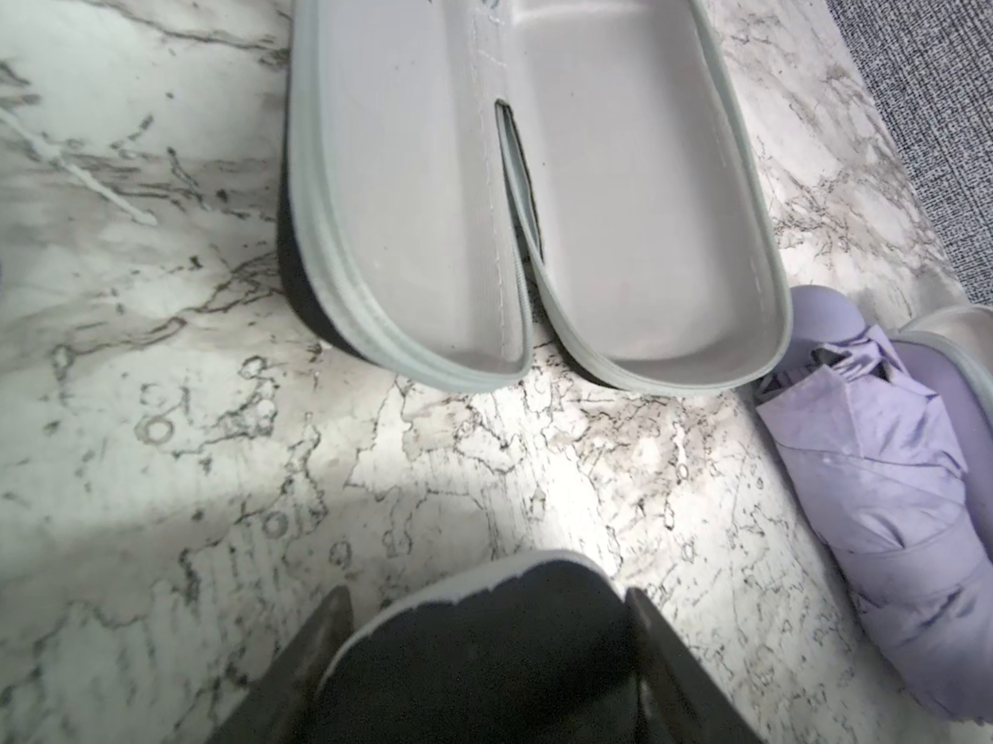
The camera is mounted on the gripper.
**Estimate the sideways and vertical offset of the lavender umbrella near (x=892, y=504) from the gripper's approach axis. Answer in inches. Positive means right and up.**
6.2, -1.2

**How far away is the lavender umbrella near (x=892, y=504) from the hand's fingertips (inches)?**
6.7

